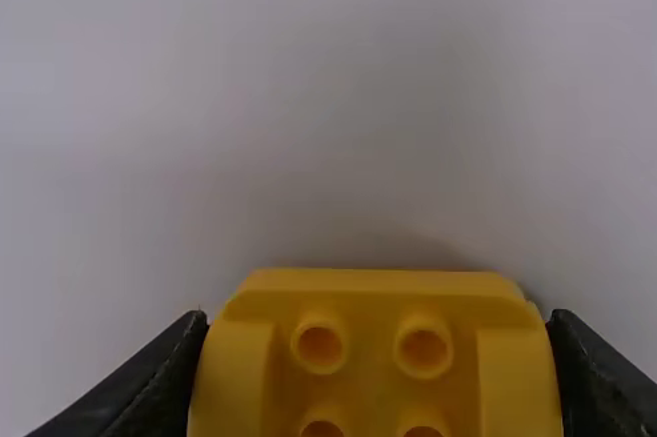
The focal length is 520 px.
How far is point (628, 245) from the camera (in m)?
0.10
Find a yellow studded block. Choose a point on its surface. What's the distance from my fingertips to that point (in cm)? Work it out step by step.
Where the fingertips would meet: pixel (367, 343), depth ≈ 9.5 cm
Yellow studded block: pixel (333, 368), depth ≈ 7.1 cm
Ahead = object depth − fingertip depth = 7.1 − 9.5 = -2.4 cm
Right of the fingertips ≈ -0.5 cm
Down from the fingertips ≈ -0.5 cm
Distance = √(ahead² + right² + down²) = √((-2.4)² + (-0.5)² + (-0.5)²) = 2.5 cm
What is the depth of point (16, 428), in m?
0.12
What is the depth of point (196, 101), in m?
0.10
